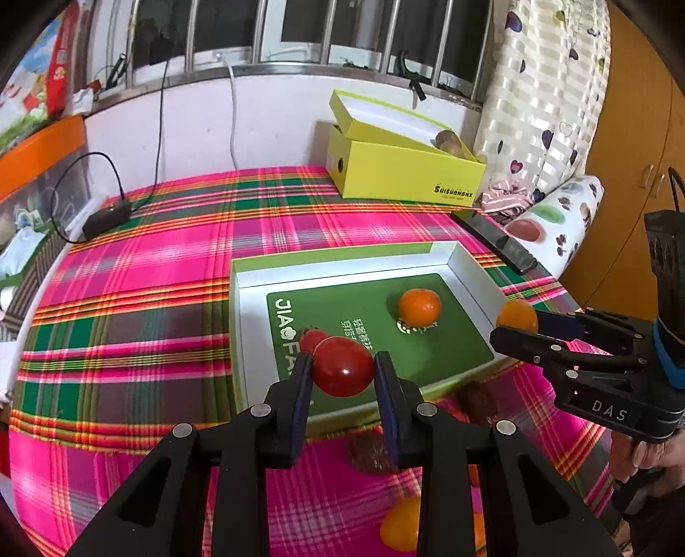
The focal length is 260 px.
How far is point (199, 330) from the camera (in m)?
0.201
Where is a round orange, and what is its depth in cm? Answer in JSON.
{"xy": [419, 304], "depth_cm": 21.2}
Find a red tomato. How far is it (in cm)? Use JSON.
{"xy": [343, 366], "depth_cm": 11.0}
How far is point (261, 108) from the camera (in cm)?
42.8
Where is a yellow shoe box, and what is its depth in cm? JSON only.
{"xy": [384, 153], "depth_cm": 35.8}
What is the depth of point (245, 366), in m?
0.182
